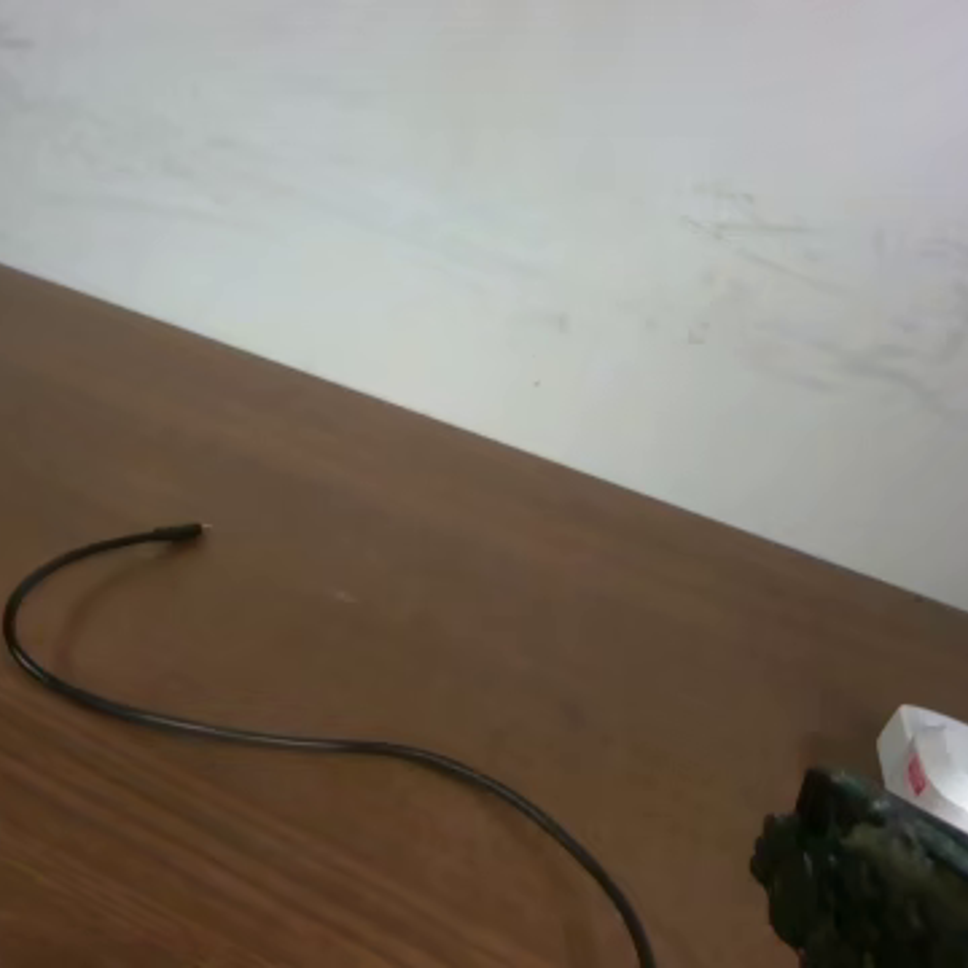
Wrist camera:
1. How close are the fingertips to the white adapter, distance-wise?
Estimated at 0.330m.
